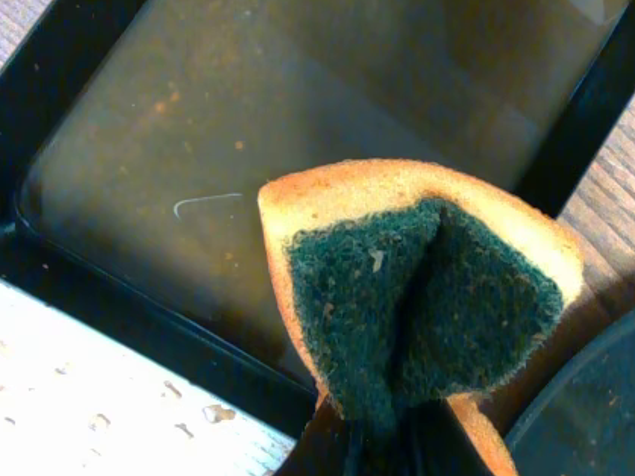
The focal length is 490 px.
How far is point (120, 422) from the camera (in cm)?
20.3
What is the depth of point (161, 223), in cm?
20.0
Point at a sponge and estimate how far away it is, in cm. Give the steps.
Position in the image: (428, 272)
Endpoints: (365, 428), (441, 168)
Apparent size = √((441 - 365)² + (428 - 168)²) = 271 px
Real size ≈ 4.2 cm
Distance = focal length × real size / apparent size = 490 × 4.2 / 271 = 7.6 cm
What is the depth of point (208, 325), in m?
0.206
